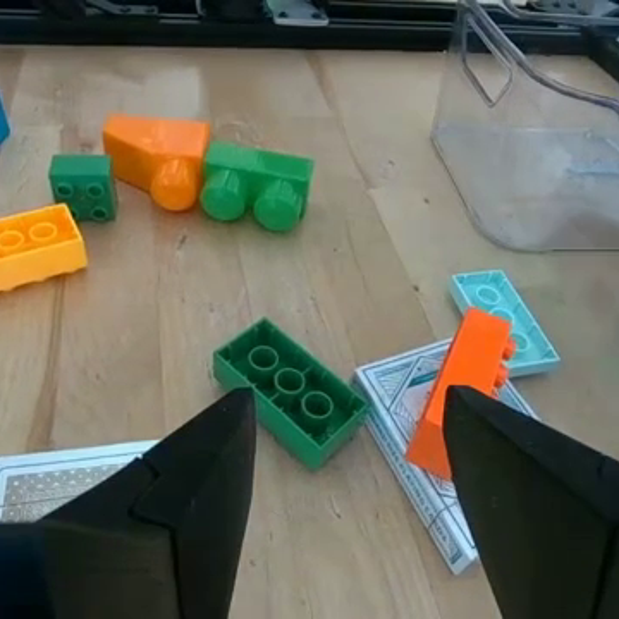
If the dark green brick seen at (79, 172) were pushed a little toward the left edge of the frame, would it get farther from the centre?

yes

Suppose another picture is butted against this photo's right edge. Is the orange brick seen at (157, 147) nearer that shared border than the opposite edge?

no

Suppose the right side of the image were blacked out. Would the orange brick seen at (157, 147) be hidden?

no

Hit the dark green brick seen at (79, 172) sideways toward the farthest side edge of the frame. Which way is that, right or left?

right

